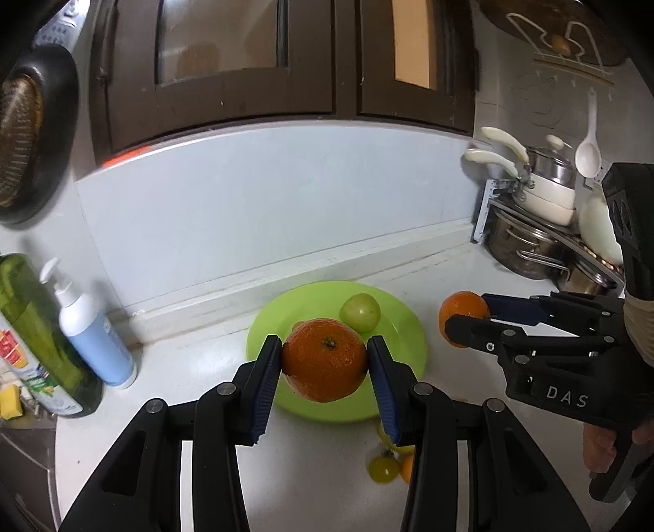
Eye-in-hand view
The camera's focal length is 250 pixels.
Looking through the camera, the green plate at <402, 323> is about 31.4 centimetres away.
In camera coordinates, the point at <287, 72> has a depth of 26.5 centimetres.
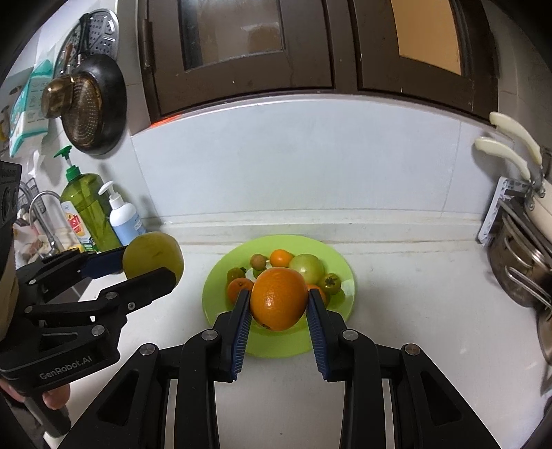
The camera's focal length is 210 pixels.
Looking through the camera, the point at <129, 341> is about 24.1 centimetres away.
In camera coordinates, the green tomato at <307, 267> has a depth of 27.8 centimetres.
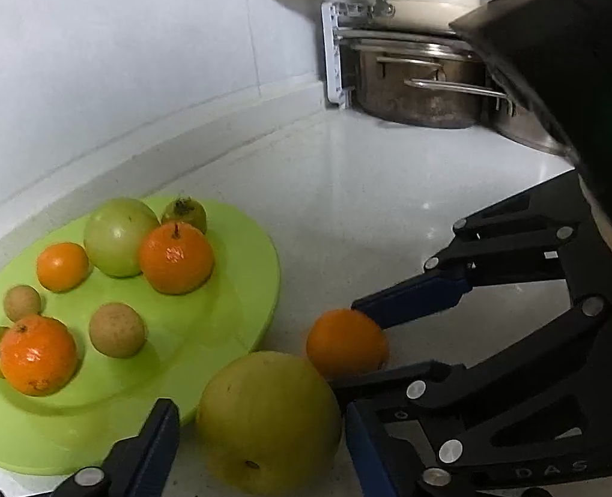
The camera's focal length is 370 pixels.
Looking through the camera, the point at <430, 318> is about 18.3 centimetres away.
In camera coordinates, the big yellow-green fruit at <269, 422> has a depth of 9.4 centimetres.
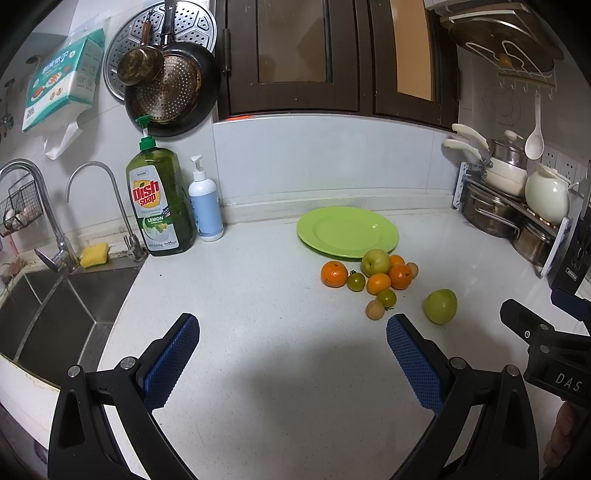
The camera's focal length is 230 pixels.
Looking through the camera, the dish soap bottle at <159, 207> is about 37.1 centimetres away.
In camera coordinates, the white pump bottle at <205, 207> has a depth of 42.5 centimetres.
